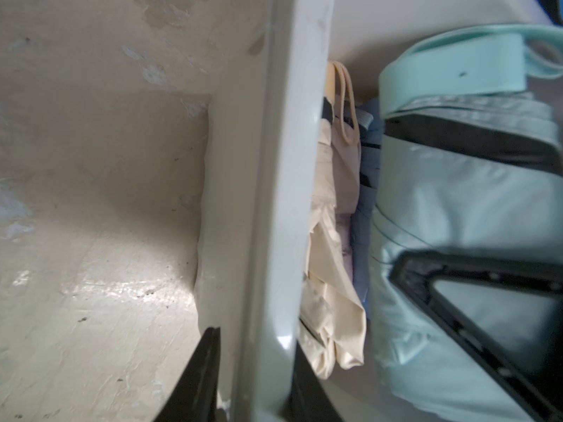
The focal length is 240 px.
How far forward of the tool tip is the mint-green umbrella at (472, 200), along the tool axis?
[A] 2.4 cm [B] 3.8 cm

[A] 2.4 cm

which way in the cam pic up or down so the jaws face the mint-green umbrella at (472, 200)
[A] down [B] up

[B] up

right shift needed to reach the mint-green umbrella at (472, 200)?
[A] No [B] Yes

[B] Yes

